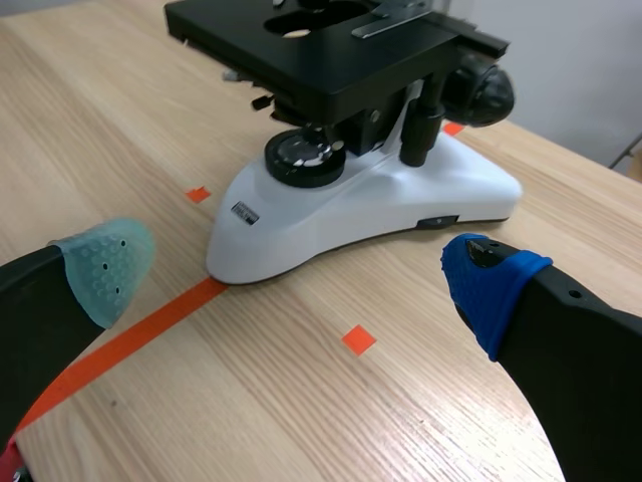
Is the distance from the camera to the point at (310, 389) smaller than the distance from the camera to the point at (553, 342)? no
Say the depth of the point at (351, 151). roughly 32.3 cm
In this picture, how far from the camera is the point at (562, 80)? roughly 120.8 cm
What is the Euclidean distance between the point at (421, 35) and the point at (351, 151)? roughly 11.0 cm
